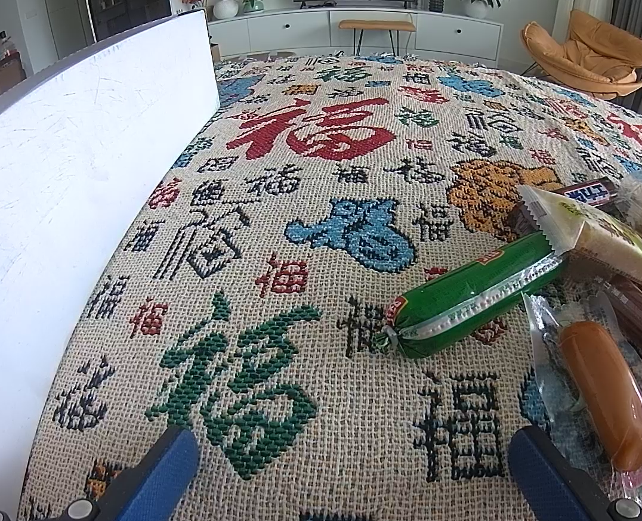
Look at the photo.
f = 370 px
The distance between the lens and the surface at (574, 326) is 4.3 in.
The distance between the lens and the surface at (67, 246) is 5.6 in.
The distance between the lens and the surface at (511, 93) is 13.6 in.
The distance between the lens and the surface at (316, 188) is 8.1 in.
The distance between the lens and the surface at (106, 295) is 6.4 in.
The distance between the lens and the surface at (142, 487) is 2.6 in.
